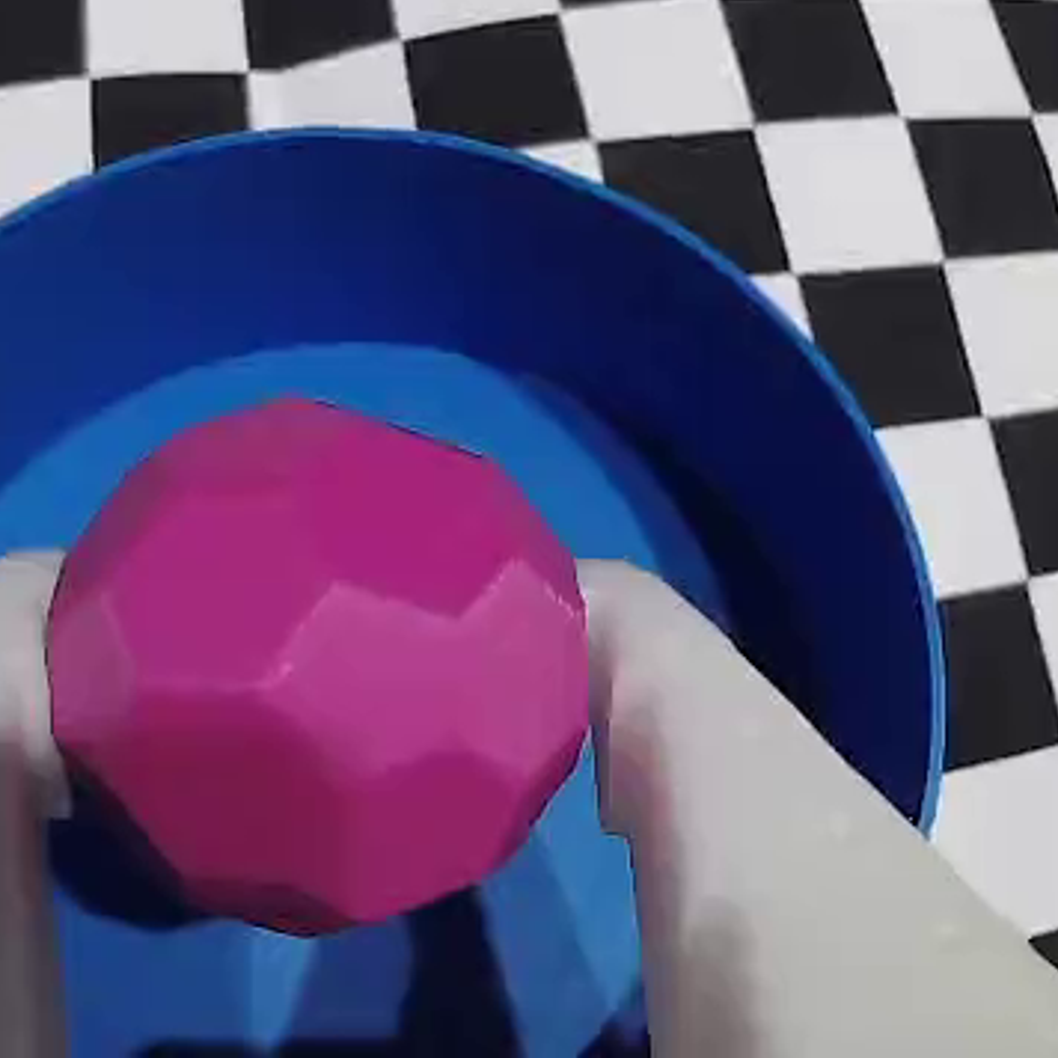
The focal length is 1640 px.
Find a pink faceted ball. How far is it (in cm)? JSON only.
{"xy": [322, 655], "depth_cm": 9.9}
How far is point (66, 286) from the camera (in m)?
0.155
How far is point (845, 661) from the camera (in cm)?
14.1
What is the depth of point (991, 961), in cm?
7.0
